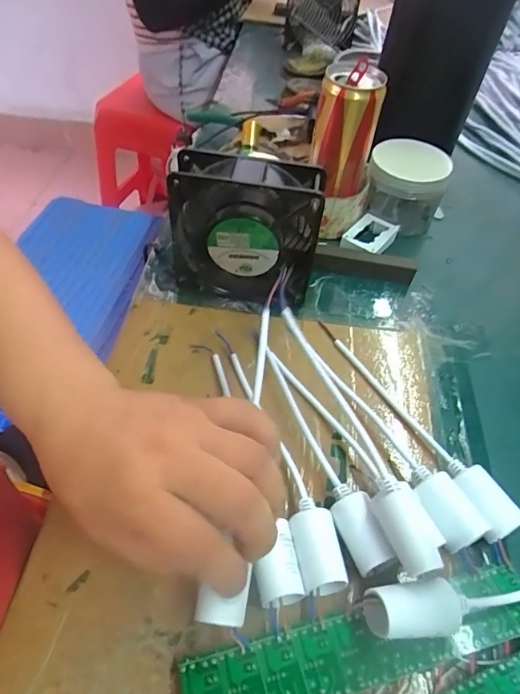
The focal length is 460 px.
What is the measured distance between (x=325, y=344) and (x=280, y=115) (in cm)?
35.9

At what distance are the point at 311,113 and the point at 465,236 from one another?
0.783 ft

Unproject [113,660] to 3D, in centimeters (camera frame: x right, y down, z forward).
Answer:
(-8.0, 17.2, 24.9)

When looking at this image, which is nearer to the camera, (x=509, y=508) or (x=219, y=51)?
(x=509, y=508)

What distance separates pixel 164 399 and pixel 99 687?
6.10 inches

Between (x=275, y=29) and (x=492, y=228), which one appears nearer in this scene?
(x=492, y=228)

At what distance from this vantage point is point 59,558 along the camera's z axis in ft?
0.920

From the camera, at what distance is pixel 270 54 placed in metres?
0.773

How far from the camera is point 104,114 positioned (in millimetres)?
1230

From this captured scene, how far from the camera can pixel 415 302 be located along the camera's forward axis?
43.9 centimetres

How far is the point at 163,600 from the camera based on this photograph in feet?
0.882

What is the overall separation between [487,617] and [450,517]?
2.15 inches

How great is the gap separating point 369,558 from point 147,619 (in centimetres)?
13.3

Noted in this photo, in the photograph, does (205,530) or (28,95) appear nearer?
(205,530)

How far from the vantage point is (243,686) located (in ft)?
0.761

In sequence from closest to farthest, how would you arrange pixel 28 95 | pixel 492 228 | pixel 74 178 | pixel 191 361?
pixel 191 361 < pixel 492 228 < pixel 28 95 < pixel 74 178

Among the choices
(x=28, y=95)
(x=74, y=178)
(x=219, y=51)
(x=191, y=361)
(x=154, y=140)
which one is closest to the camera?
(x=191, y=361)

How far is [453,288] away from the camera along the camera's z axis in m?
0.453

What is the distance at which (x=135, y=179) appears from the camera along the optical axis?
1.601 m

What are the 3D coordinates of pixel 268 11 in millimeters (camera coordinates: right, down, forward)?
(17, -664, 908)

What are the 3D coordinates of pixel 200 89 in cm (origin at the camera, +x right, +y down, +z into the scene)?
(-14.2, -61.7, 109.7)

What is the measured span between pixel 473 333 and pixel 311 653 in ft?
0.972

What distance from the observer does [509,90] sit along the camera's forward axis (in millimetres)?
666
